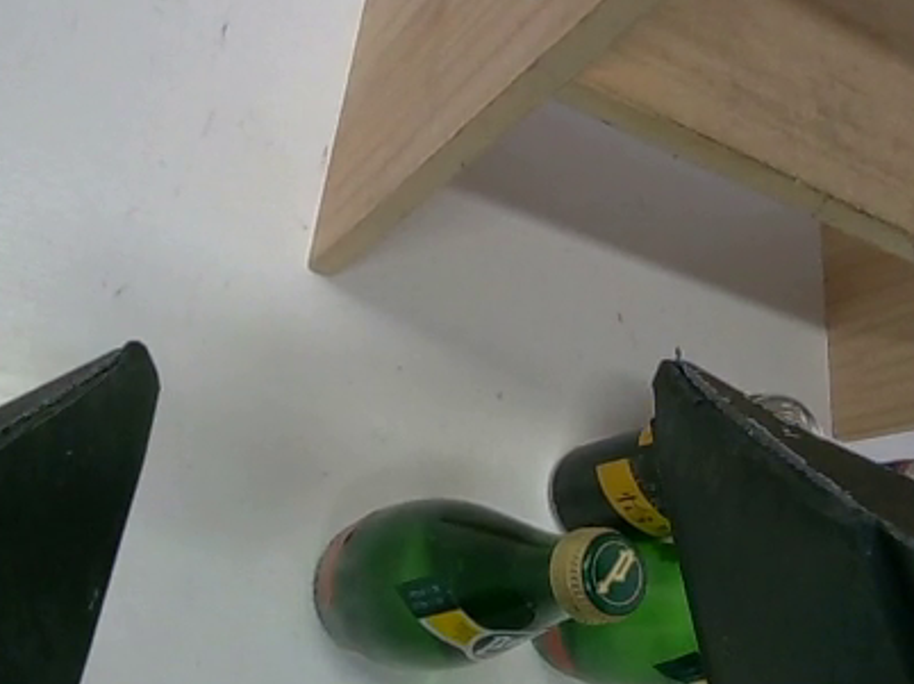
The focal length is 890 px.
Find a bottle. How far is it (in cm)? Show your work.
Location: (435, 582)
Edges: (479, 507), (479, 657)
Apparent size = 657 - 507 = 150 px
Physical size ≈ 5.4 cm
Distance from the camera = focal length × physical size / apparent size = 890 × 5.4 / 150 = 32.0 cm
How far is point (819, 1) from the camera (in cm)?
37.3
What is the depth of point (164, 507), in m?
0.393
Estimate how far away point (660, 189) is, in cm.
60.1
